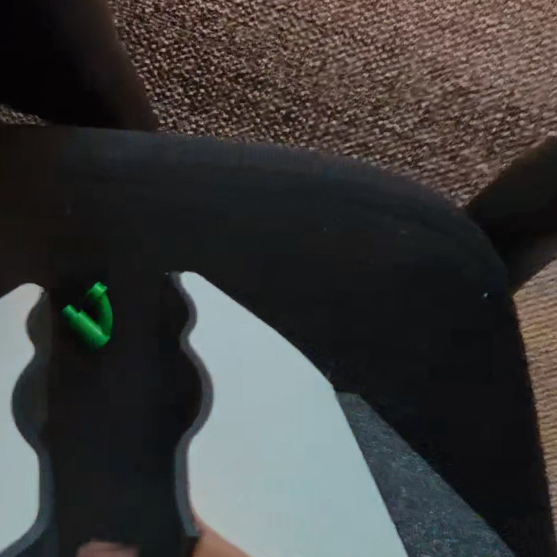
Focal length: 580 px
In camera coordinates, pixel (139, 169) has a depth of 14.0 centimetres.
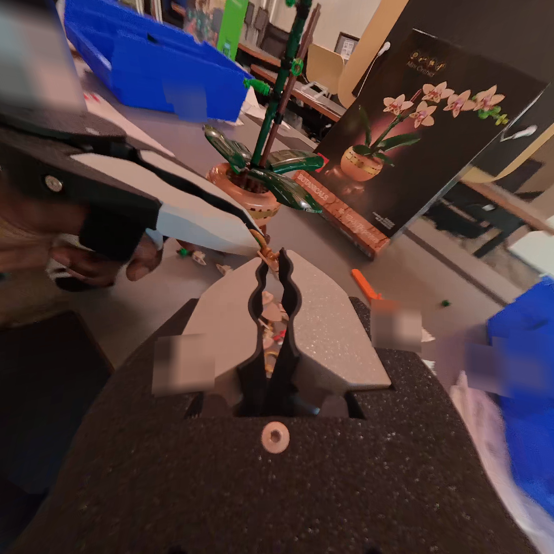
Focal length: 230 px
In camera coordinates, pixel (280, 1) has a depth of 432.6 centimetres.
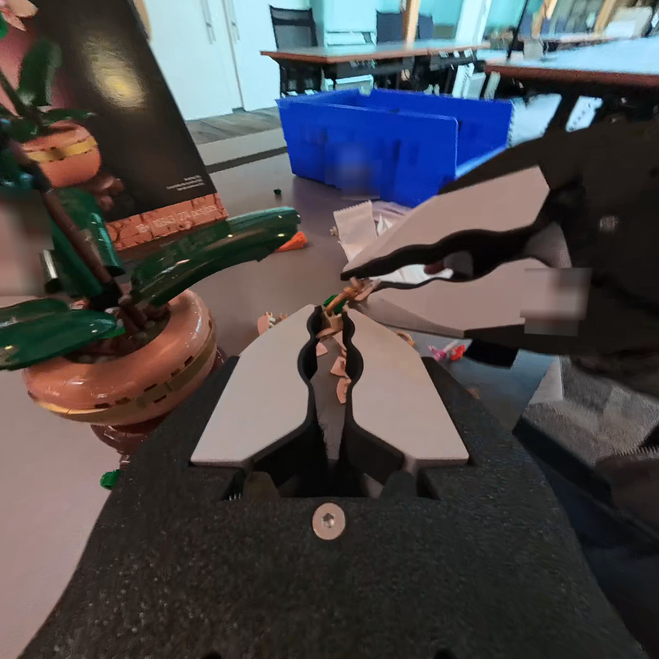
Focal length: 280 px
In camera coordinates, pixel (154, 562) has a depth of 4.5 centimetres.
